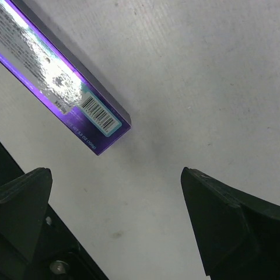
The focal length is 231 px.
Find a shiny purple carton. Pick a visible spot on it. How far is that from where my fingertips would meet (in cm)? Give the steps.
Where the fingertips would meet: pixel (112, 168), depth ≈ 14.9 cm
Shiny purple carton: pixel (42, 76), depth ≈ 20.9 cm
Ahead = object depth − fingertip depth = 20.9 − 14.9 = 6.0 cm
Right of the fingertips ≈ -6.5 cm
Down from the fingertips ≈ -7.6 cm
Straight-line distance = √(ahead² + right² + down²) = √(6.0² + (-6.5)² + (-7.6)²) = 11.7 cm
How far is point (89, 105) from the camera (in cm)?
21.8
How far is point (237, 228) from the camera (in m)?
0.078
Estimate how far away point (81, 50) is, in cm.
23.7
